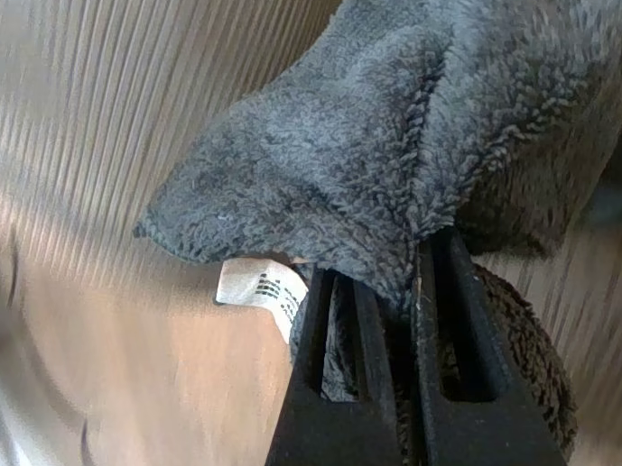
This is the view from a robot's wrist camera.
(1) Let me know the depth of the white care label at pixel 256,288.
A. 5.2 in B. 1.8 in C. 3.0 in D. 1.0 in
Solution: A
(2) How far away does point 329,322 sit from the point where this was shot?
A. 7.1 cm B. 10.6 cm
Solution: B
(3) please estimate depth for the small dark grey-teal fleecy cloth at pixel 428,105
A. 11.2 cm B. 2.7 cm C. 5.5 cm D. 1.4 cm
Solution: A
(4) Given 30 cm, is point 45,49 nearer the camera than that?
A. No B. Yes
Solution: B
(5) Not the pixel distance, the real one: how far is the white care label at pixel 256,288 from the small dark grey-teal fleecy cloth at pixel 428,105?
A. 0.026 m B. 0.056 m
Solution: B
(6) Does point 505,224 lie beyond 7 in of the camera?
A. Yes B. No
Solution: B
